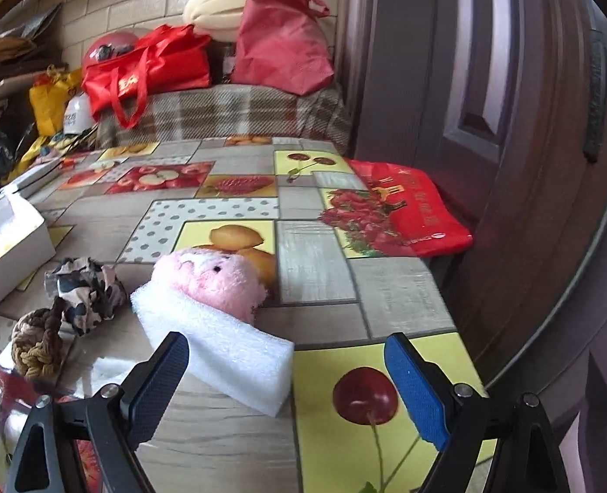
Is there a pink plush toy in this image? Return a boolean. true
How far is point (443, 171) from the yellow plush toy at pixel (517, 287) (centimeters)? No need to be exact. I can't spot any yellow plush toy.
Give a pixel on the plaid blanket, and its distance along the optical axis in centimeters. (236, 113), 62 cm
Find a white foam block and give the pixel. (219, 349)
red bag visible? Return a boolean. true
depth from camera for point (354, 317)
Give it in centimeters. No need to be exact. 18 cm
